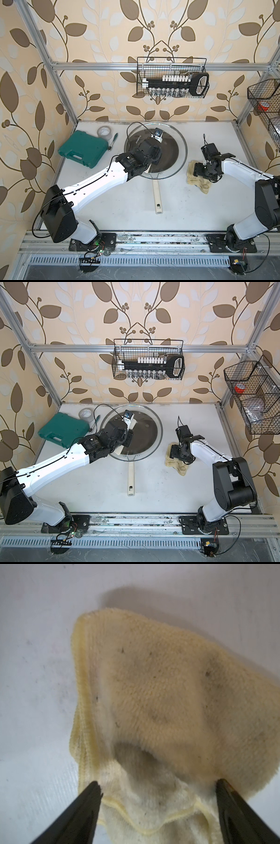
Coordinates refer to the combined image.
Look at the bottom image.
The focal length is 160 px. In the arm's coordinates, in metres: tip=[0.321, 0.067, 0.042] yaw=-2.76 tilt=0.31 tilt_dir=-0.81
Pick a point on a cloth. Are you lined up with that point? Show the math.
Cloth: at (169, 690)
Where the gripper would land: (154, 791)
Offset right in the image ≈ 0.008 m
Offset up in the image ≈ 0.057 m
Image right, in the arm's axes = (cos(yaw), sin(yaw)) = (cos(-2.76), sin(-2.76)) = (-0.928, -0.372)
Image up, in the arm's axes = (-sin(yaw), cos(yaw)) = (0.372, -0.928)
Move = offset right × image right + offset up × image up = 0.008 × (-0.928, -0.372) + 0.057 × (0.372, -0.928) = (0.014, -0.056) m
Goal = tip + move = (0.321, 0.067) + (0.014, -0.056) = (0.335, 0.011) m
Distance to move = √(0.014² + (-0.056)²) = 0.058 m
Lined up (within 0.02 m)? 0.058 ≥ 0.02, so no
